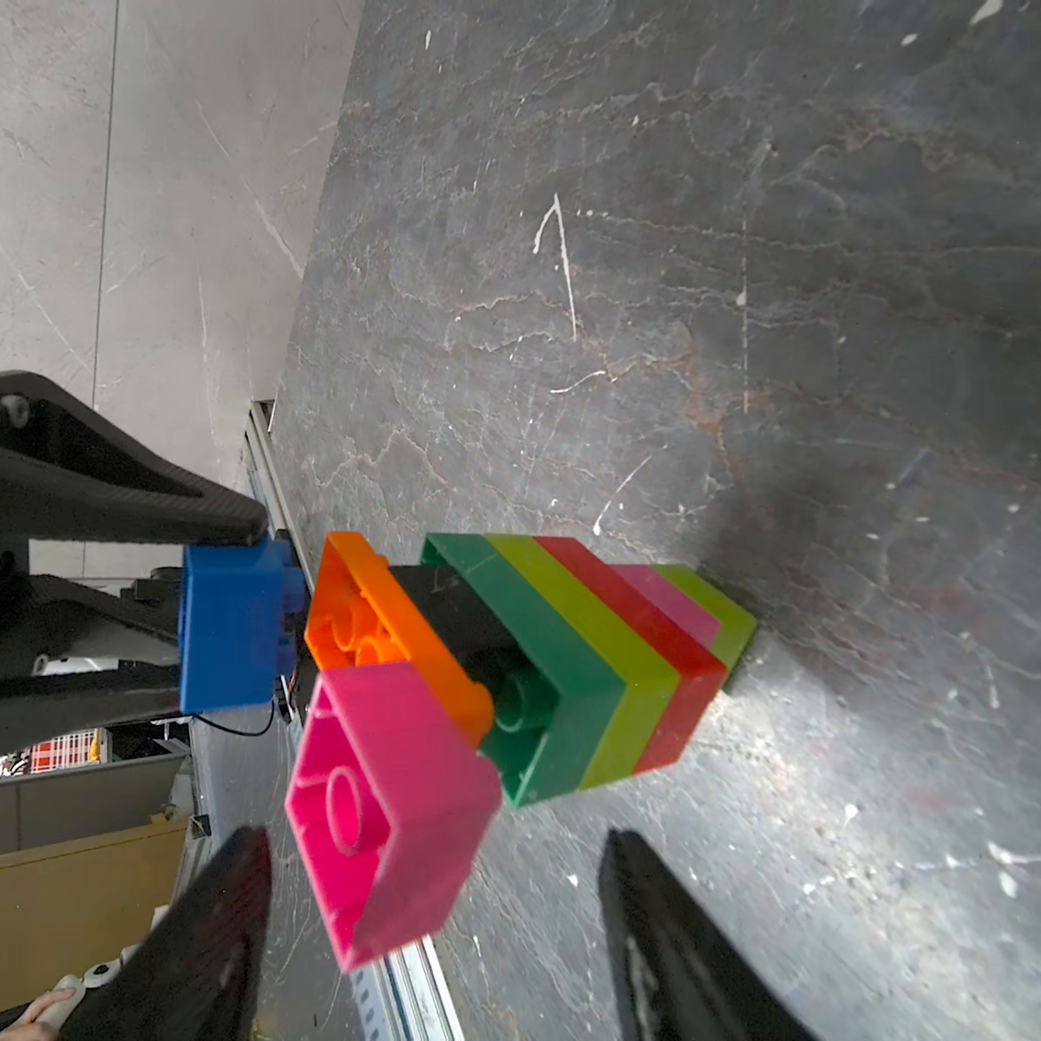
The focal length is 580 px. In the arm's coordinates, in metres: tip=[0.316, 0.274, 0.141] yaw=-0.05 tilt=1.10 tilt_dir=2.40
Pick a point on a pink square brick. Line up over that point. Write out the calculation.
Pink square brick: pixel (388, 813)
Going straight down, the gripper lands at: (448, 856)
Gap right in the image ≈ 0.007 m, after correcting for the viewing angle (in raw pixels, the point is left of the landing spot)
Gap up in the image ≈ 0.010 m
Image right, in the arm's axes = (cos(yaw), sin(yaw)) = (cos(-0.05), sin(-0.05)) = (0.999, -0.050)
Image up, in the arm's axes = (-sin(yaw), cos(yaw)) = (0.050, 0.999)
Move = gap right × image right + gap up × image up = 0.007 × (0.999, -0.050) + 0.010 × (0.050, 0.999) = (0.007, 0.010) m
New position = tip + move = (0.316, 0.274) + (0.007, 0.010) = (0.323, 0.284) m
Distance to move = √(0.007² + 0.010²) = 0.012 m
Lined up already (within 0.02 m)? 0.012 < 0.02, so yes
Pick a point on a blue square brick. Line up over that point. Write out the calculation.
Blue square brick: pixel (232, 631)
Going straight down, the gripper lands at: (448, 856)
Gap right in the image ≈ -0.048 m
Gap up in the image ≈ 0.032 m
Image right, in the arm's axes = (cos(yaw), sin(yaw)) = (cos(-0.05), sin(-0.05)) = (0.999, -0.050)
Image up, in the arm's axes = (-sin(yaw), cos(yaw)) = (0.050, 0.999)
Move = gap right × image right + gap up × image up = -0.048 × (0.999, -0.050) + 0.032 × (0.050, 0.999) = (-0.046, 0.034) m
New position = tip + move = (0.316, 0.274) + (-0.046, 0.034) = (0.270, 0.308) m
Distance to move = √((-0.046)² + 0.034²) = 0.057 m
Lined up already (within 0.02 m)? 0.057 ≥ 0.02, so no
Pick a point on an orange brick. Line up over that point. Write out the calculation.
Orange brick: pixel (388, 622)
Going straight down, the gripper lands at: (448, 856)
Gap right in the image ≈ -0.027 m
Gap up in the image ≈ 0.034 m
Image right, in the arm's axes = (cos(yaw), sin(yaw)) = (cos(-0.05), sin(-0.05)) = (0.999, -0.050)
Image up, in the arm's axes = (-sin(yaw), cos(yaw)) = (0.050, 0.999)
Move = gap right × image right + gap up × image up = -0.027 × (0.999, -0.050) + 0.034 × (0.050, 0.999) = (-0.025, 0.035) m
New position = tip + move = (0.316, 0.274) + (-0.025, 0.035) = (0.291, 0.309) m
Distance to move = √((-0.025)² + 0.035²) = 0.043 m
Lined up already (within 0.02 m)? 0.043 ≥ 0.02, so no
